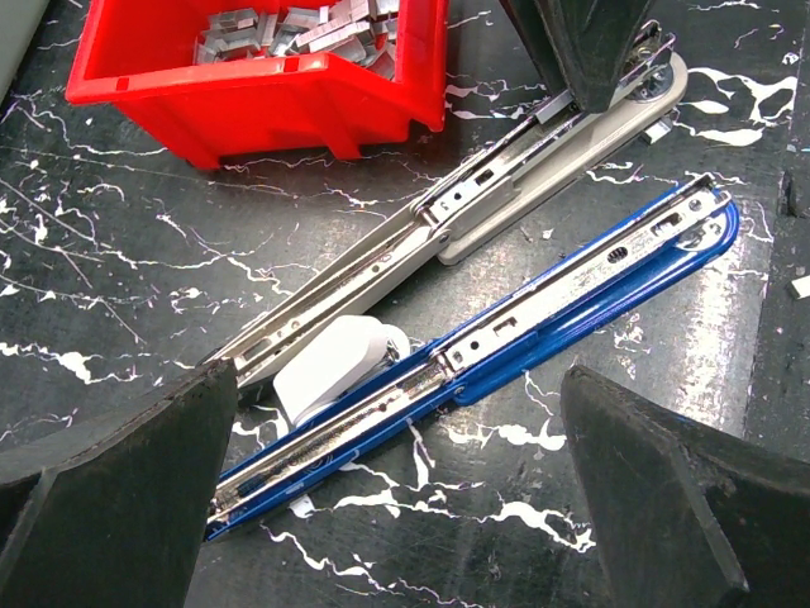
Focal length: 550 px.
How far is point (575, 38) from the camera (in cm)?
21.0
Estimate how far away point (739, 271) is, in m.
0.24
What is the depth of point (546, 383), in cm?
25.0
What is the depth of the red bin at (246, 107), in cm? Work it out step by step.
True span ≈ 18.5 cm
Edge pixels: (68, 84), (444, 84)
Apparent span = 444 − 68 = 376 px
Depth = focal length × true span ÷ apparent span = 550 × 18.5 ÷ 376 = 27.1 cm
